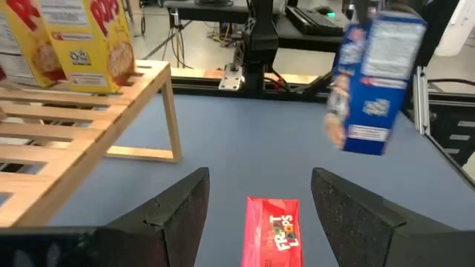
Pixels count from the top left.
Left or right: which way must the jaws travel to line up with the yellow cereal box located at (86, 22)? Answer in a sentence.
In the photo, the yellow cereal box located at (86, 22) is found to the left of the gripper.
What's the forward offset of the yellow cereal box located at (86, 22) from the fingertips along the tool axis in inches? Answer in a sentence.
The approach-axis offset between the TCP and the yellow cereal box located at (86, 22) is 4.9 inches.
